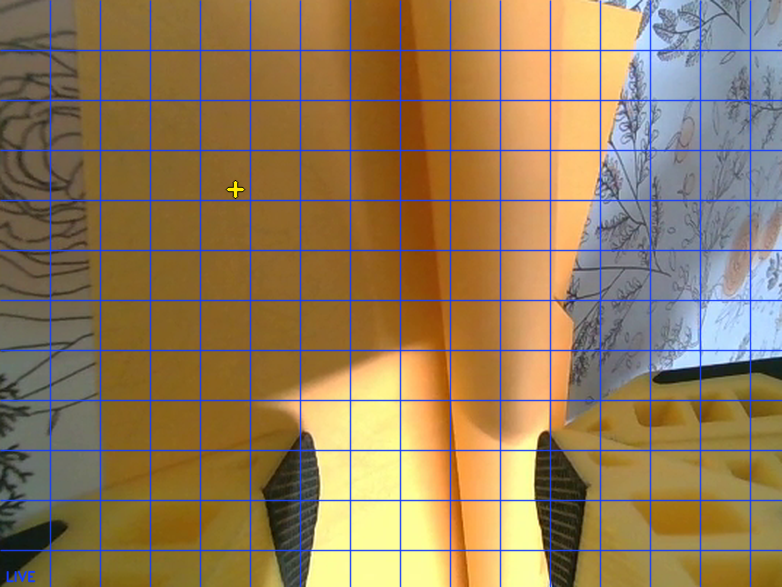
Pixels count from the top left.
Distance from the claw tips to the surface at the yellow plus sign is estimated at 5 centimetres.
